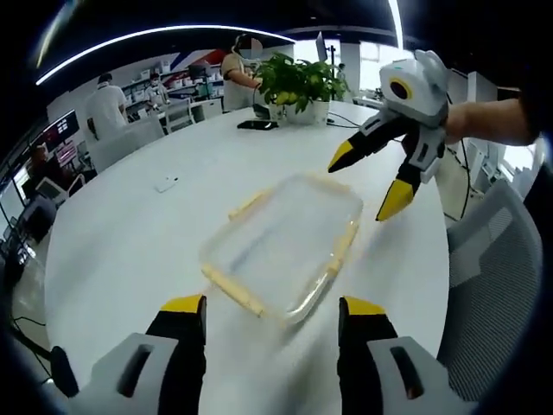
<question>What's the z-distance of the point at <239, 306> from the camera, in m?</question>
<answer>Somewhere near 0.179 m.</answer>
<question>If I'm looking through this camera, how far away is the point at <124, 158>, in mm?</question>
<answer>644 mm, roughly.</answer>
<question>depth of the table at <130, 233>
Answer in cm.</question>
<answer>The camera is 26.6 cm from the table at <130, 233>.</answer>
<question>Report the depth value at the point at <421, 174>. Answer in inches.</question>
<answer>Roughly 5.2 in from the viewpoint.</answer>
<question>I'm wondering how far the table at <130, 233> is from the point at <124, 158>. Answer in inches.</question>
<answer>Best guess: 26.2 in.</answer>
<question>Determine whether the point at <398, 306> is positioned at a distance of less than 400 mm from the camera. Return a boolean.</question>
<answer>True</answer>
